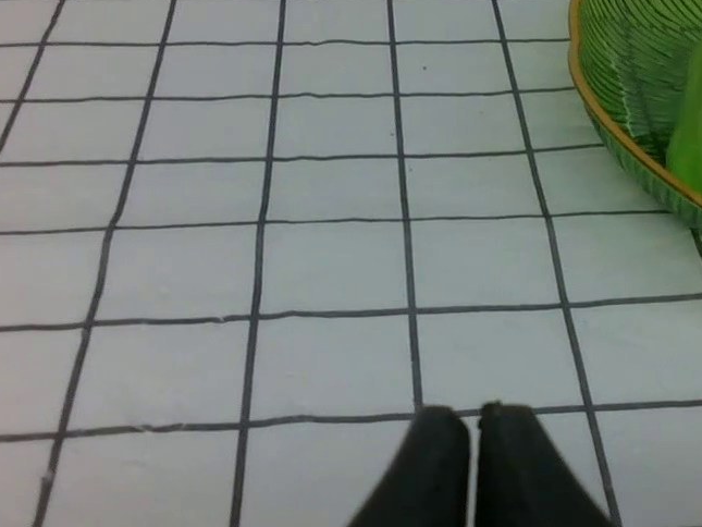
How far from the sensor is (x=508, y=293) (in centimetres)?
31.0

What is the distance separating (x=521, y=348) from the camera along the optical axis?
0.293 metres

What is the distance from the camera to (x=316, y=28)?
427 millimetres

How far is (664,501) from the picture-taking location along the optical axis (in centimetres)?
25.5

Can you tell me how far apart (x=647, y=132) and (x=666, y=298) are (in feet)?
0.270

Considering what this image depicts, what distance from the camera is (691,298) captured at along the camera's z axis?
0.305 m

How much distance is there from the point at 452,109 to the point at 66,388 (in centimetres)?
17.9

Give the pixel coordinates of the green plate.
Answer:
[626, 124]

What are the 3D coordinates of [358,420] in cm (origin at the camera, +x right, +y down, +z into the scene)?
(0.2, 4.4, 27.7)

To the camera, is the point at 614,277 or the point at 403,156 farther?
the point at 403,156

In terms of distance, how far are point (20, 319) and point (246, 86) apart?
0.136m

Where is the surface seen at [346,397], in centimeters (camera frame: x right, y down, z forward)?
(-0.1, 3.8, 28.3)

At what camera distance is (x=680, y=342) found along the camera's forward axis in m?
0.293

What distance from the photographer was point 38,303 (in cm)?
31.4

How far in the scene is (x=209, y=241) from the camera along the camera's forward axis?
33.1cm

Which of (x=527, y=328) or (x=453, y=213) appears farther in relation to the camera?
(x=453, y=213)

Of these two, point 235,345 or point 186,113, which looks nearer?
point 235,345

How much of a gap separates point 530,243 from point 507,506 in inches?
9.52
